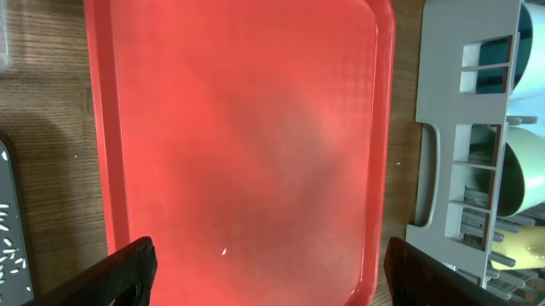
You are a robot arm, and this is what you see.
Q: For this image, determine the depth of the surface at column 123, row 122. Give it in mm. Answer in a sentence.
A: Relative to the camera, the surface at column 123, row 122 sits at a depth of 206 millimetres.
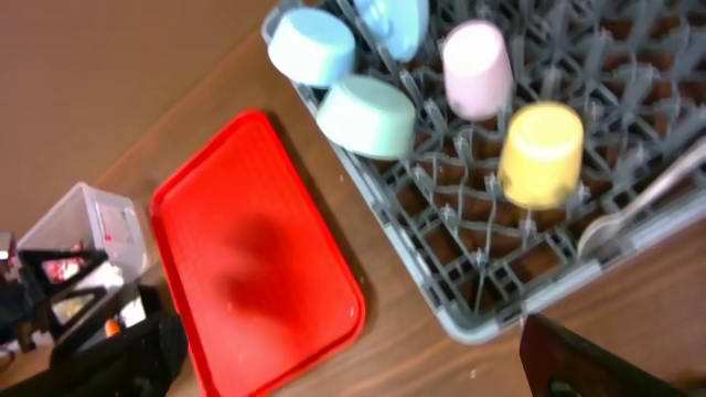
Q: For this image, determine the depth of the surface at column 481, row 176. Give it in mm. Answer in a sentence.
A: Relative to the camera, the surface at column 481, row 176 sits at a depth of 429 millimetres.
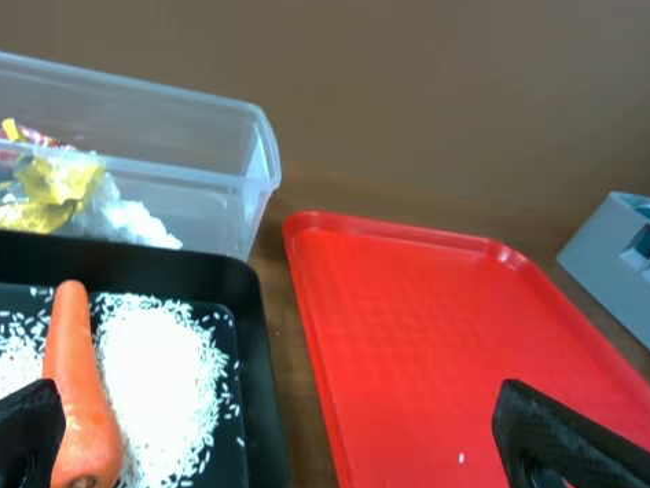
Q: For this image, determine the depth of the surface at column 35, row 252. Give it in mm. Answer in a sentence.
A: Relative to the camera, the surface at column 35, row 252 sits at a depth of 285 millimetres.
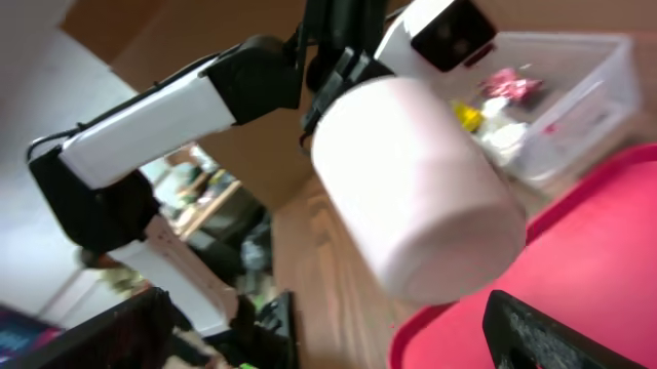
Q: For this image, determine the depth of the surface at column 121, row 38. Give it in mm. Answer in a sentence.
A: Relative to the camera, the surface at column 121, row 38 sits at a depth of 845 millimetres.
